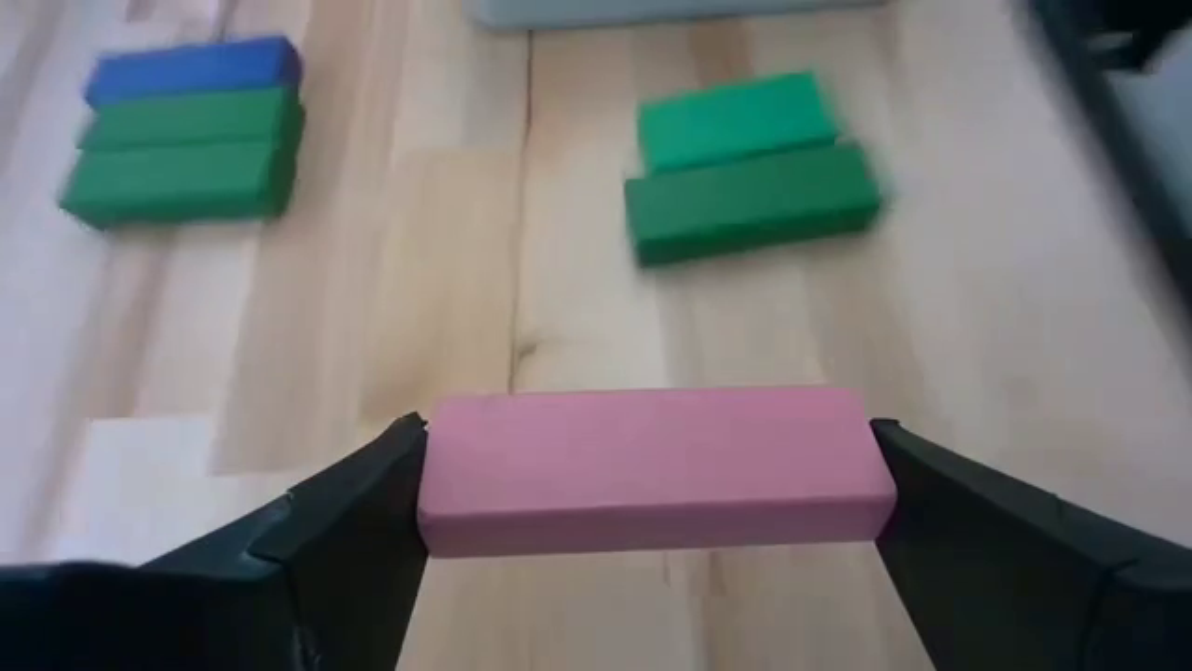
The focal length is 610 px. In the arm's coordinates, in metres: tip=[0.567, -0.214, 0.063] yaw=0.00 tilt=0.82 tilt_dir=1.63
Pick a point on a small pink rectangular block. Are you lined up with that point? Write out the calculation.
Small pink rectangular block: at (593, 472)
Spot straight below the gripper: (657, 446)
Gap right in the picture ≈ -0.011 m
Gap up in the picture ≈ -0.008 m
Picture right, in the arm's axes = (cos(yaw), sin(yaw)) = (cos(0.00), sin(0.00)) = (1.000, 0.000)
Picture up, in the arm's axes = (-sin(yaw), cos(yaw)) = (0.000, 1.000)
Move = gap right × picture right + gap up × picture up = -0.011 × (1.000, 0.000) + (-0.008) × (0.000, 1.000) = (-0.011, -0.008) m
Goal = tip + move = (0.567, -0.214) + (-0.011, -0.008) = (0.556, -0.222) m
Distance to move = √((-0.011)² + (-0.008)²) = 0.014 m
Lined up (within 0.02 m)? 0.014 < 0.02, so yes
